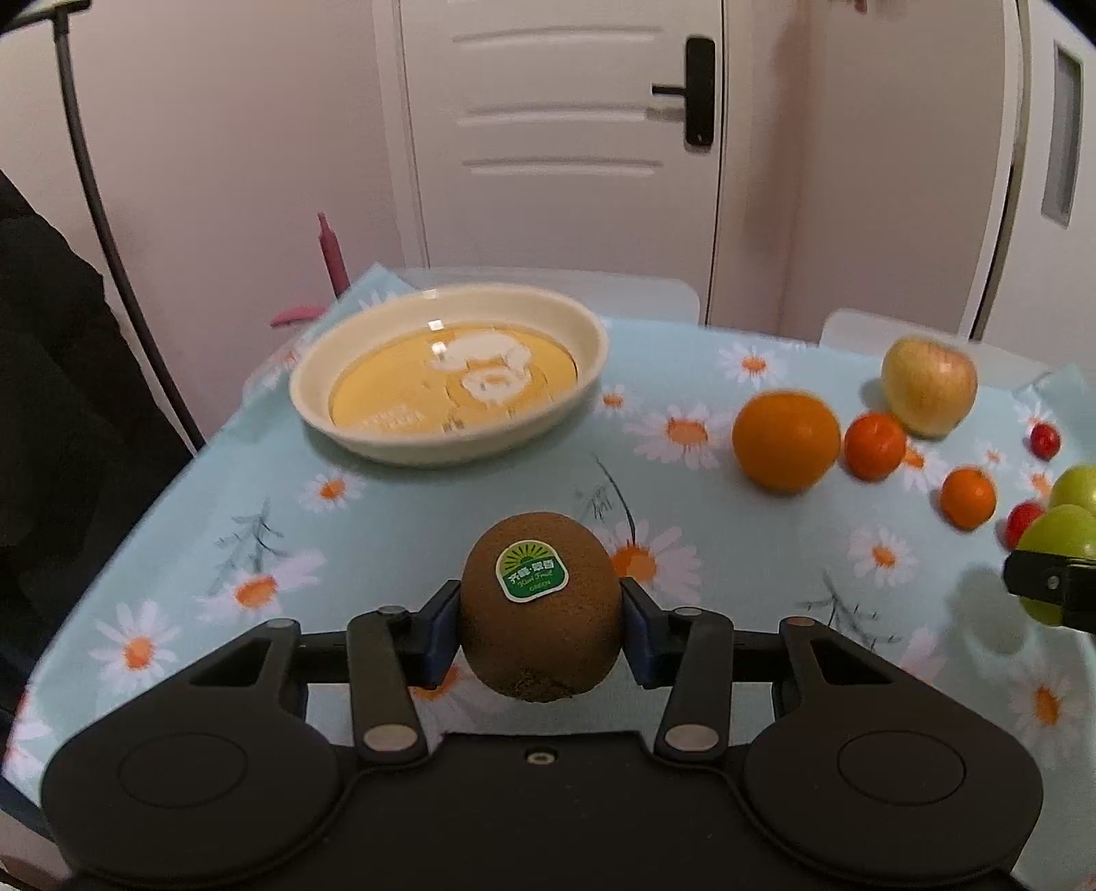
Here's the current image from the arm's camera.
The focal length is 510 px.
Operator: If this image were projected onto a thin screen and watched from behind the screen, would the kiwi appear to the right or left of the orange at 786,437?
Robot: right
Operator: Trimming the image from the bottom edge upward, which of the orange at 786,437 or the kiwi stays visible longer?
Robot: the orange
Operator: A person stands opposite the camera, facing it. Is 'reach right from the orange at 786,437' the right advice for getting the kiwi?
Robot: yes
